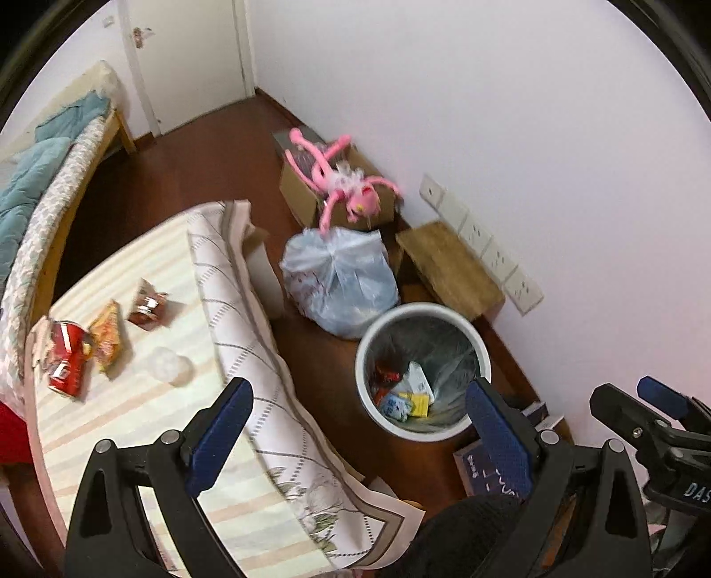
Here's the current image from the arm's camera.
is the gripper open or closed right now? the gripper is open.
Range to the striped cloth at x=147, y=427? In inches, please. 9.1 inches.
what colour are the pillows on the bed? light blue-green
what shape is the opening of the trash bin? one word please round
